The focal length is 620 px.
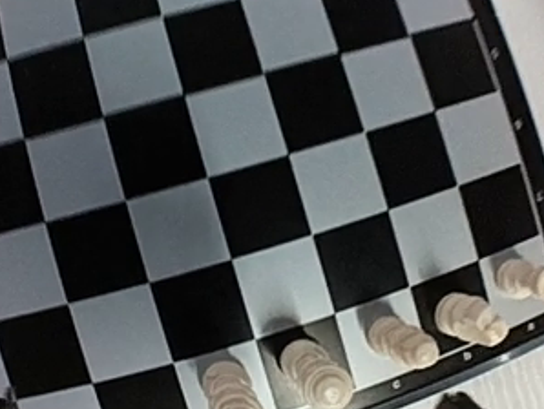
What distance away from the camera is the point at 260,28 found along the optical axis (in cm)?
23.5

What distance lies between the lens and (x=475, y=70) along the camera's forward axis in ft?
0.813

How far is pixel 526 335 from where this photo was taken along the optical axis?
0.811 ft

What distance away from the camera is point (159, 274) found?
0.744 ft

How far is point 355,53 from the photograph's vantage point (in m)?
0.240

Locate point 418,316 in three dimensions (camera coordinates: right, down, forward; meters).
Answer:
(0.058, 0.045, 0.240)

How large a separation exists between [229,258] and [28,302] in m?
0.077

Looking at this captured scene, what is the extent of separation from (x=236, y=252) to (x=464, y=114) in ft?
0.355

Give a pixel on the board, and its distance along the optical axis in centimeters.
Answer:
(188, 145), 22.9 centimeters

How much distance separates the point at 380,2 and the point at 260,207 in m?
0.097

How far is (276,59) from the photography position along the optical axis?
0.235 meters

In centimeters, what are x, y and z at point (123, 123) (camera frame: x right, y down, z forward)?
(-5.6, -3.0, 22.6)

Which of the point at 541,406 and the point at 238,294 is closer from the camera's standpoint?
the point at 238,294

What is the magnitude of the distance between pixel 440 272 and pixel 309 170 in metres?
0.067

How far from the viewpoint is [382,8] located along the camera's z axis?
0.242 metres

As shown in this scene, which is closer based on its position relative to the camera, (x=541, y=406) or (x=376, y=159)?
(x=376, y=159)

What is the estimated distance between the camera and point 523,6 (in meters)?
0.269

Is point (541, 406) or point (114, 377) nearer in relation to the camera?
point (114, 377)
